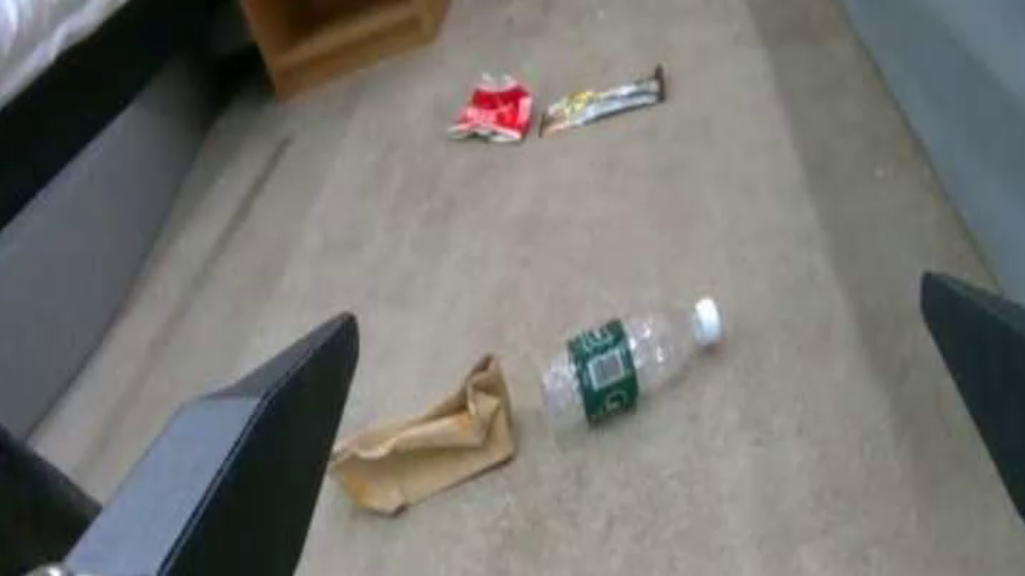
The Euclidean distance from the red-white snack packet @ x=497, y=114 to the brown paper bag @ x=392, y=467 measures 62.3 cm.
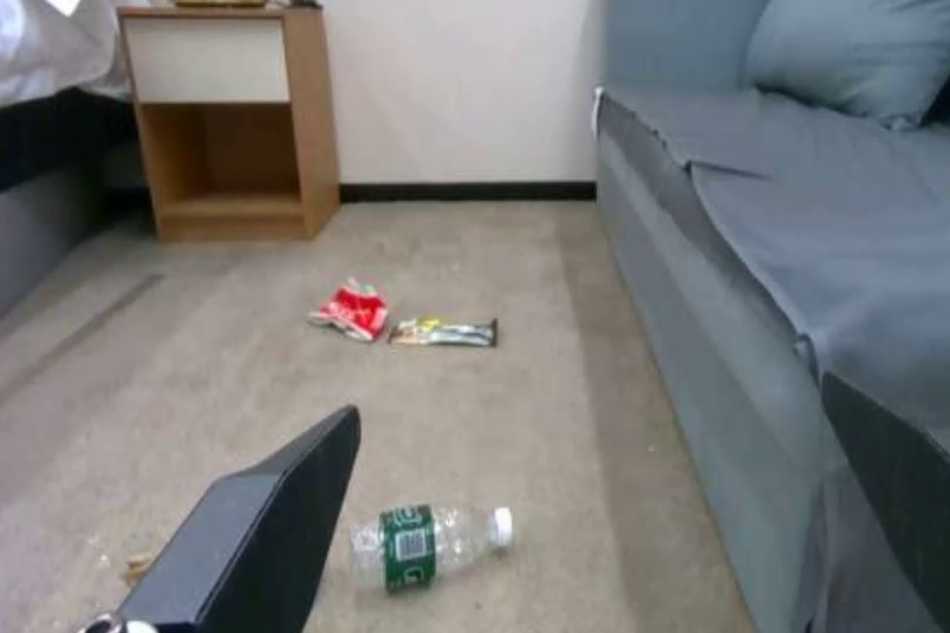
The Euclidean distance from the bottle @ x=399, y=552 to the red-white snack packet @ x=356, y=310 measures 63.5 cm.
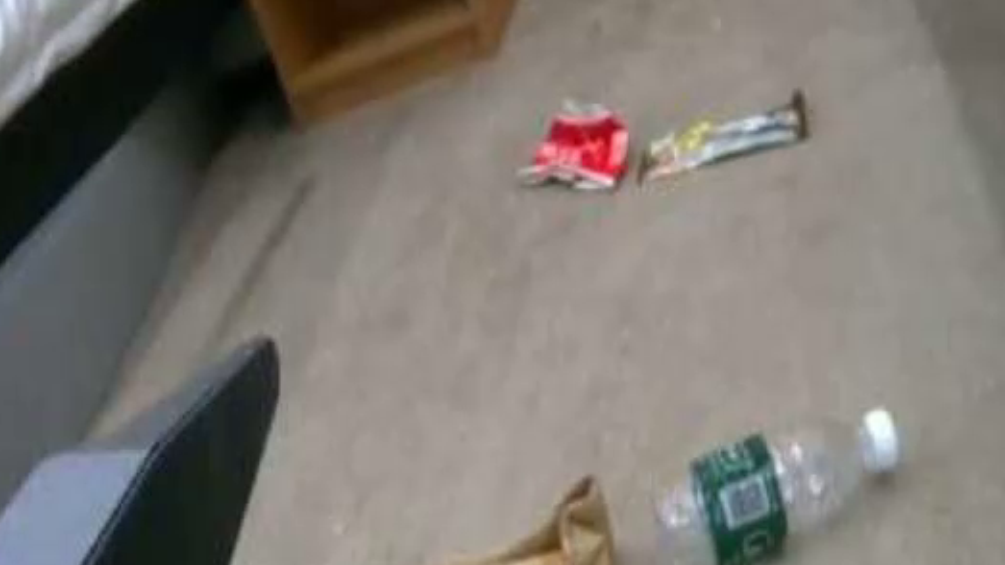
The Euclidean distance from the bottle @ x=758, y=489 to the red-white snack packet @ x=585, y=139 measures 62.8 cm.
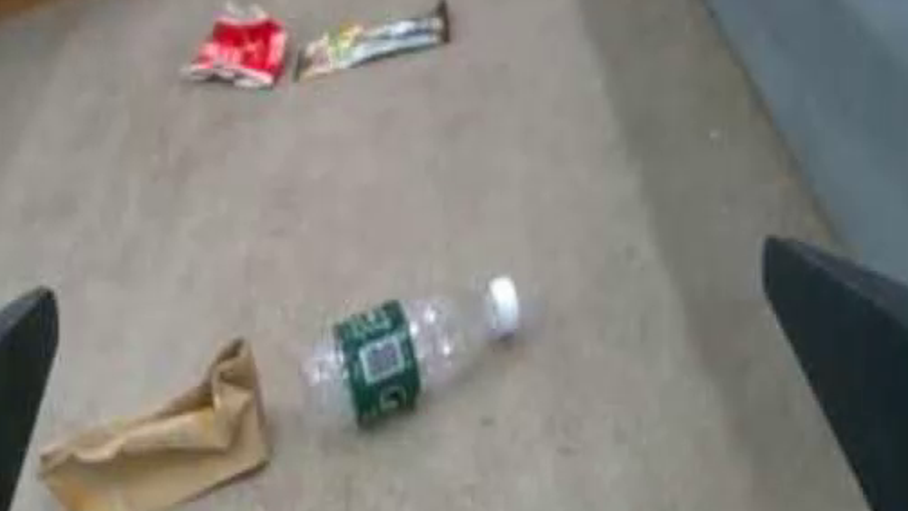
The Euclidean distance from the red-white snack packet @ x=244, y=51 to the bottle @ x=387, y=354 measures 61.2 cm.
